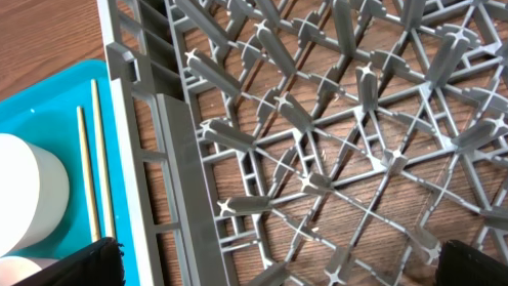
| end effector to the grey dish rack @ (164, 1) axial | 305 millimeters. |
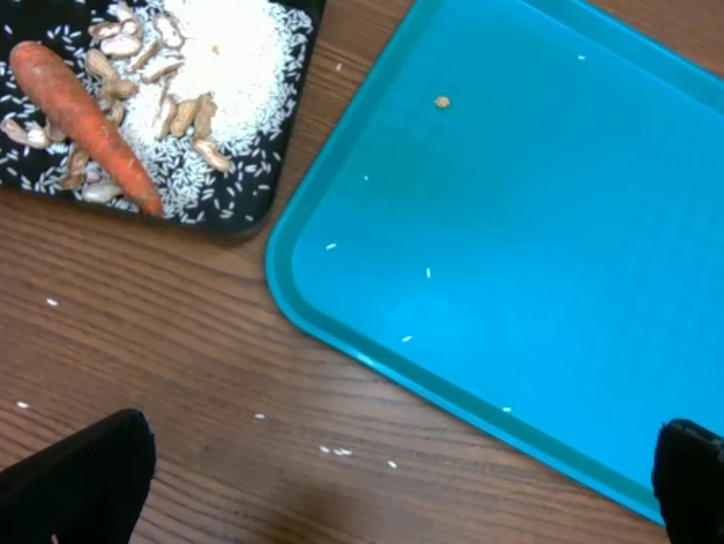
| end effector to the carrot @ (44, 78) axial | 233 millimeters. |
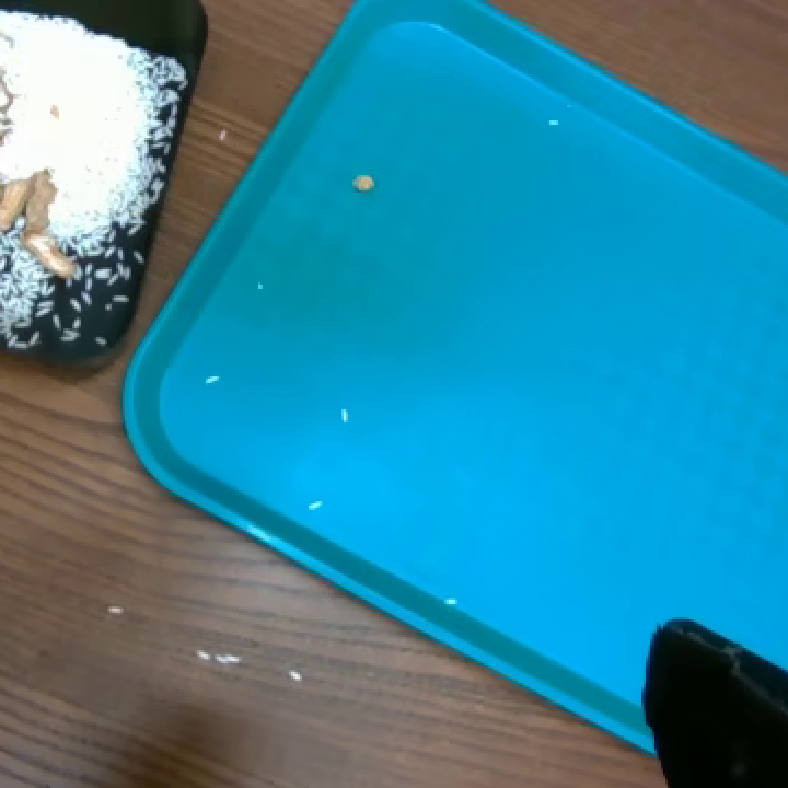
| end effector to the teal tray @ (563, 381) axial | 247 millimeters. |
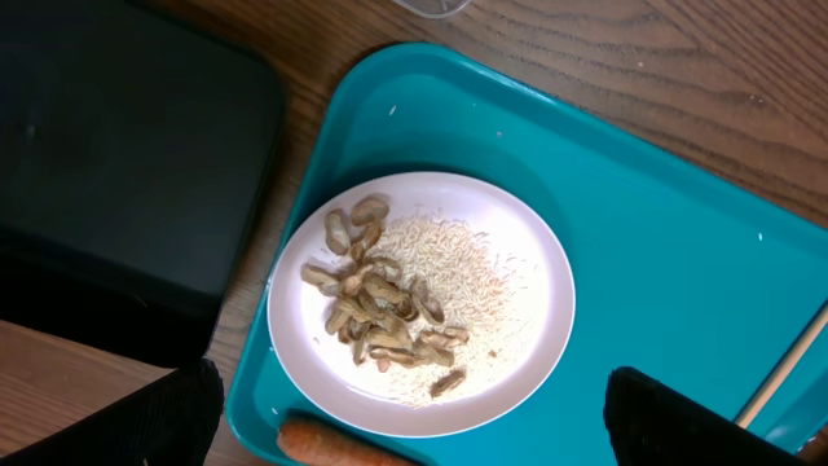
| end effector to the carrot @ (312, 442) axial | 128 millimeters. |
